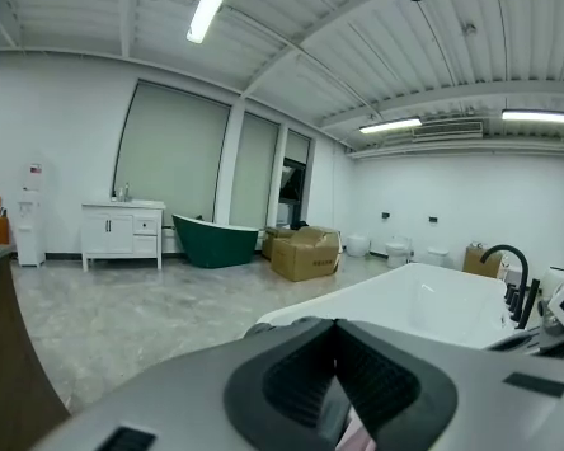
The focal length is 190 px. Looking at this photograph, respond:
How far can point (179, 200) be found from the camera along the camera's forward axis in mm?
2873

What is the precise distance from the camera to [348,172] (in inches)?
180.07

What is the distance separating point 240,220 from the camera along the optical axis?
344.4 centimetres

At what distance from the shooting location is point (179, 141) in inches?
107.23

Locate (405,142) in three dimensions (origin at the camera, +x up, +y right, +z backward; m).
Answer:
(1.770, 2.484, -3.238)

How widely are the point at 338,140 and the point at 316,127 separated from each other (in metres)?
0.678

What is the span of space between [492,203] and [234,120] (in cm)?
474.1

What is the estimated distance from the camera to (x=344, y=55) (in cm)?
177.7

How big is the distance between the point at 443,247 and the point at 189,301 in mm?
4078

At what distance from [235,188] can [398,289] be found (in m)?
2.938

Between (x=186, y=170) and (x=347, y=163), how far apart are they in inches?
141.41

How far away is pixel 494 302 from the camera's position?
66.7 centimetres

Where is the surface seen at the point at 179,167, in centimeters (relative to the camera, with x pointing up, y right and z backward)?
(85.8, -155.7, -279.9)

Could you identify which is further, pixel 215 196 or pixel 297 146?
pixel 297 146

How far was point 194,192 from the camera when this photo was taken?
9.787 feet

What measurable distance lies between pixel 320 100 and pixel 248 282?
3062 millimetres

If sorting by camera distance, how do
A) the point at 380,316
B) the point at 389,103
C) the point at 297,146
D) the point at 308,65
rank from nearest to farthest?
the point at 380,316
the point at 308,65
the point at 389,103
the point at 297,146

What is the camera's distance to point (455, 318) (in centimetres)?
87.2

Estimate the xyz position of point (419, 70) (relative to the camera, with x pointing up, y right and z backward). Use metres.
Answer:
(1.976, 1.566, -1.572)

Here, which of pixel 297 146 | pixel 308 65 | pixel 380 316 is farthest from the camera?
pixel 297 146

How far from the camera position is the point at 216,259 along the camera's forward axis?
2543mm

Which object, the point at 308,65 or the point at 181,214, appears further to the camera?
the point at 181,214

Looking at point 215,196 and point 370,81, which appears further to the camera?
point 215,196
